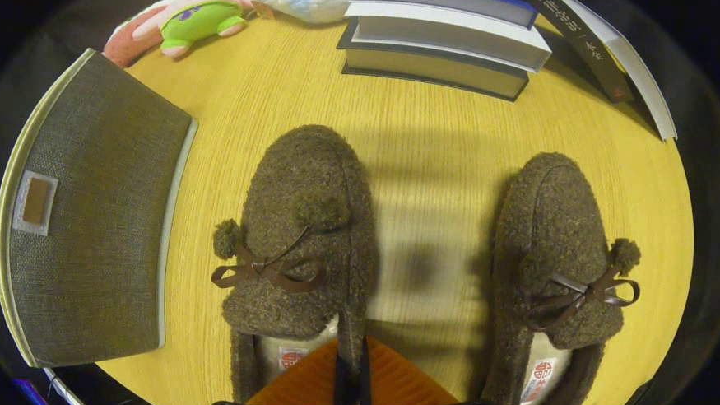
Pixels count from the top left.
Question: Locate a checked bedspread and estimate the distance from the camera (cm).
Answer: I can't see the checked bedspread here.

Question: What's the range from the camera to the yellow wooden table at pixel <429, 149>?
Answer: 20.7 centimeters, roughly.

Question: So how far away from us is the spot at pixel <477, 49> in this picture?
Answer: The depth is 17.5 centimeters.

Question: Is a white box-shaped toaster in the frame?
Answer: Nope

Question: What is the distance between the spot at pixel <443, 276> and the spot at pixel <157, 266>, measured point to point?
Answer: Straight line: 24.7 centimeters.

